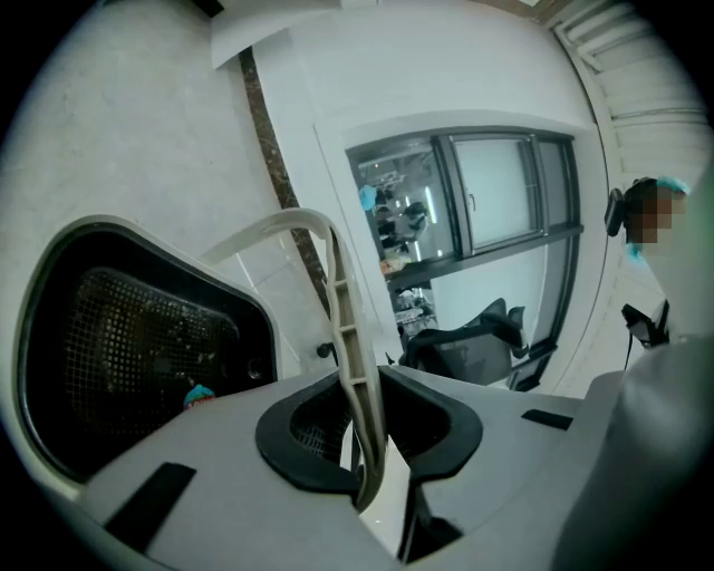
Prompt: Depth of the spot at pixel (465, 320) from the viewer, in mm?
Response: Approximately 1322 mm

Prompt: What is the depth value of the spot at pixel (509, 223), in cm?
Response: Approximately 100.2 cm

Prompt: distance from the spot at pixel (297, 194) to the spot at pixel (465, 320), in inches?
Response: Approximately 60.8 in

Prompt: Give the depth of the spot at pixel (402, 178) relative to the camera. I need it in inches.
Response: Approximately 40.1 in

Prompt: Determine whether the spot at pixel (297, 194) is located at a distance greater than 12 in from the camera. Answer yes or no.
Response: Yes

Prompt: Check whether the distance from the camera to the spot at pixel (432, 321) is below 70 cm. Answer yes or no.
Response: No

